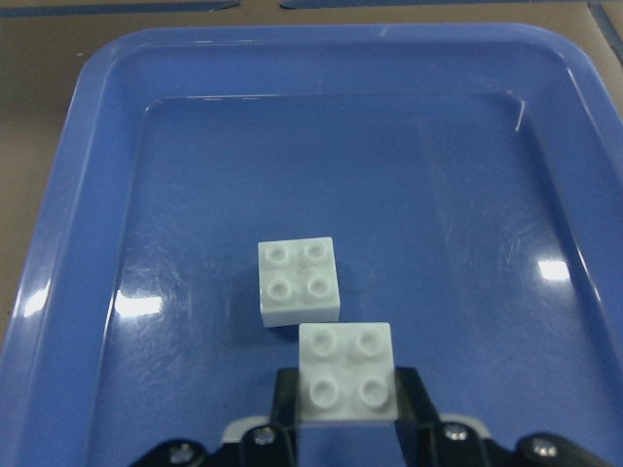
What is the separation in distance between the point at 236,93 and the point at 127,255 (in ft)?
0.365

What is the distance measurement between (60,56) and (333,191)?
19.4 centimetres

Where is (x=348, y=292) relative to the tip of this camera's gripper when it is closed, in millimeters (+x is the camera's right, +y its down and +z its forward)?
(4, -31, 44)

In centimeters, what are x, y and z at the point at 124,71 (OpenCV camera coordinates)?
(-10.0, -8.5, 23.8)

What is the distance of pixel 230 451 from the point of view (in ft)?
0.372

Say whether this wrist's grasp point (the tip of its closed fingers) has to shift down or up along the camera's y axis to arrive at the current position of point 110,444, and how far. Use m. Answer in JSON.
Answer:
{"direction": "down", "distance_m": 0.023}

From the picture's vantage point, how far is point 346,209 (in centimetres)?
22.6

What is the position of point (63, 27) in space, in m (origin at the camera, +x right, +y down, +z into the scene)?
(-0.162, -0.134, 0.292)

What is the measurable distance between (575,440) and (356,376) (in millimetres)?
98

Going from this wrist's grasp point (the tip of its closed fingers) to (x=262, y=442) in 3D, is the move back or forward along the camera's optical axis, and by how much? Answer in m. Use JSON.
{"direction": "back", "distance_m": 0.050}

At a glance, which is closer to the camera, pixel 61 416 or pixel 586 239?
pixel 61 416

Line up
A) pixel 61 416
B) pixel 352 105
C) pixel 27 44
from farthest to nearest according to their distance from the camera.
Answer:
pixel 27 44, pixel 352 105, pixel 61 416

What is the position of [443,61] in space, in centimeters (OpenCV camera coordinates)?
(7.2, -9.6, 25.3)

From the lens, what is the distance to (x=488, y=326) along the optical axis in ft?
0.648

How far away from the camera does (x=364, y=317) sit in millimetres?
199

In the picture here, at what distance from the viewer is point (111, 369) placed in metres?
0.186

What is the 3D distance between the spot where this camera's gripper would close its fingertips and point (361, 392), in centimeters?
1.7

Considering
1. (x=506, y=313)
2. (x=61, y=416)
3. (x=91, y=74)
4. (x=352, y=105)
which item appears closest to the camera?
(x=61, y=416)

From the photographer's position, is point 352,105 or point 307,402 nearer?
point 307,402

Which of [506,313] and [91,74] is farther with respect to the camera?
[91,74]

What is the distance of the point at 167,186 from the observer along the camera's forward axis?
231 millimetres

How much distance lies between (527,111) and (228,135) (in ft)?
0.553

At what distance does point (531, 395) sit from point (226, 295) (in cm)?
13.4

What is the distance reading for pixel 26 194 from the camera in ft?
0.753

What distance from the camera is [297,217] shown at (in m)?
0.223

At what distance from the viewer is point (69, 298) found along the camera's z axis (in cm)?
18.0

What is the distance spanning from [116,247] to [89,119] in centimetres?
6.2
